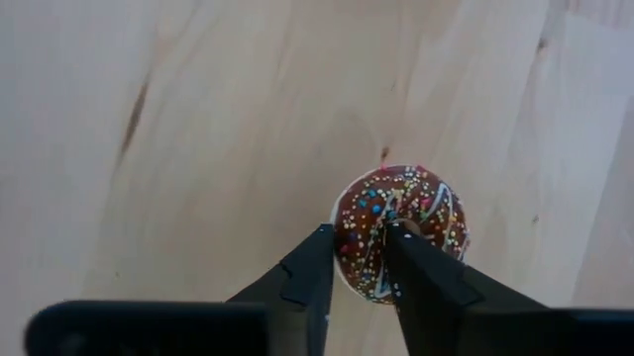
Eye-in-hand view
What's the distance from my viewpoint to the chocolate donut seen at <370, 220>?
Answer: 9.6 centimetres
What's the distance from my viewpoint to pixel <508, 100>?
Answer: 14.0 centimetres
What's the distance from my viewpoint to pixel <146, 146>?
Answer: 11.3 centimetres
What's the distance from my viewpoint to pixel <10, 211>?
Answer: 10.7 centimetres
